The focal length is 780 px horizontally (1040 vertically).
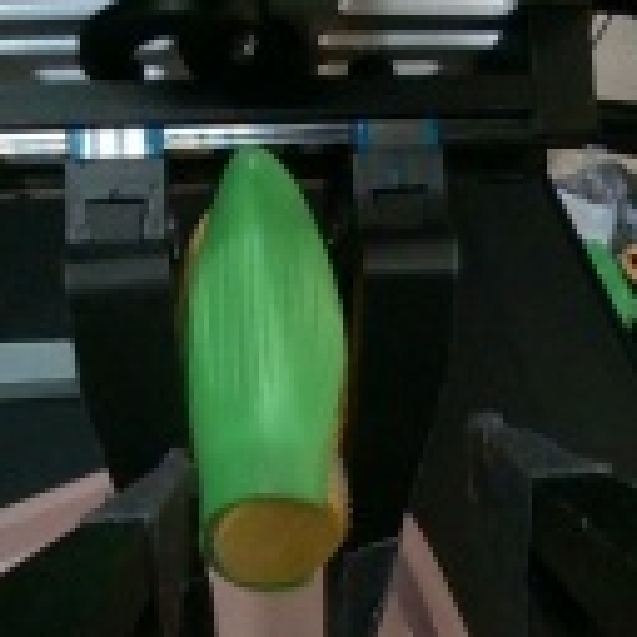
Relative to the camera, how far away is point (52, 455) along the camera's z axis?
14.06 inches

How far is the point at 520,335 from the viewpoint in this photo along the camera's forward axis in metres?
0.47

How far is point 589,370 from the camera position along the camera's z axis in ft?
1.51

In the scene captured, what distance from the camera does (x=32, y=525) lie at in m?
0.33

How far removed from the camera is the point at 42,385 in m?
0.37

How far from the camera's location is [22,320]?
401 millimetres
